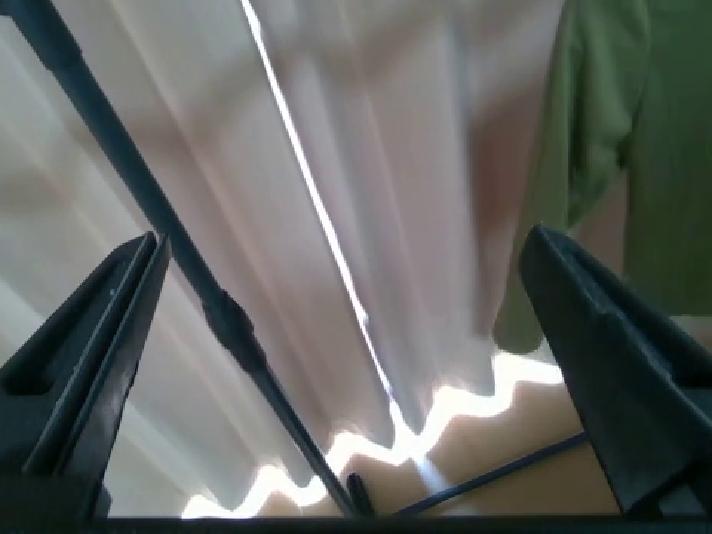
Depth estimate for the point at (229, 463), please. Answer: Seen from the camera, the point at (229, 463) lies at a depth of 104.2 cm.
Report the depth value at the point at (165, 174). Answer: The point at (165, 174) has a depth from the camera of 57.8 cm.
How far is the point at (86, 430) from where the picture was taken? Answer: Looking through the camera, the point at (86, 430) is about 9.5 cm away.
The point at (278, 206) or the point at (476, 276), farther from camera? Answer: Measured from the camera, the farther of the point at (278, 206) and the point at (476, 276) is the point at (476, 276).
